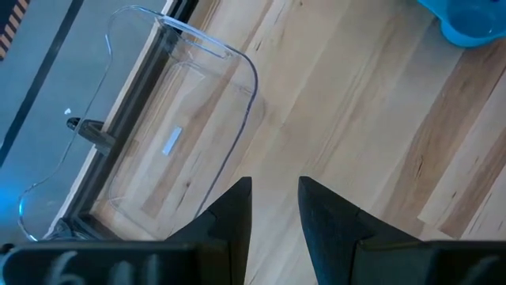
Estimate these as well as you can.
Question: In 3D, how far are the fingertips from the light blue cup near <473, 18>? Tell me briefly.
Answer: Measured at the fingertips, my distance to the light blue cup near <473, 18> is 0.317 m.

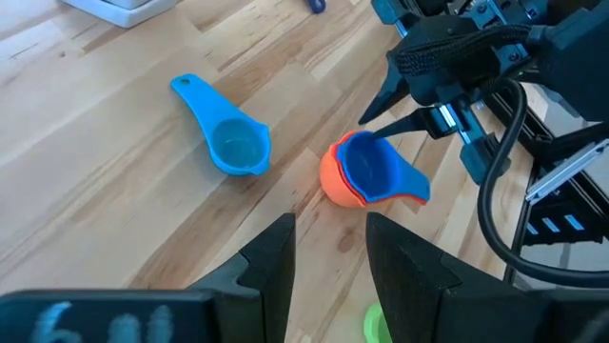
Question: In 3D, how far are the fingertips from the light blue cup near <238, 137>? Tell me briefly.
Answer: Measured at the fingertips, my distance to the light blue cup near <238, 137> is 0.245 m.

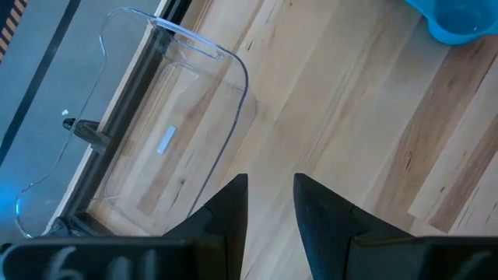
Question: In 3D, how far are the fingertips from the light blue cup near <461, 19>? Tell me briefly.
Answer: Measured at the fingertips, my distance to the light blue cup near <461, 19> is 0.314 m.

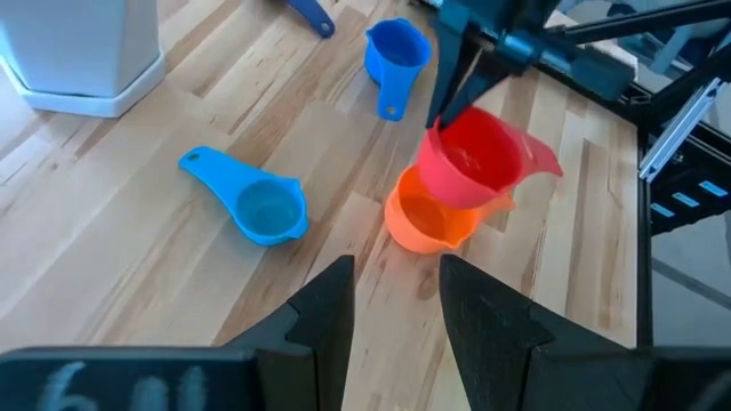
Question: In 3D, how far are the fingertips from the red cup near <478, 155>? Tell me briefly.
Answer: Measured at the fingertips, my distance to the red cup near <478, 155> is 0.225 m.

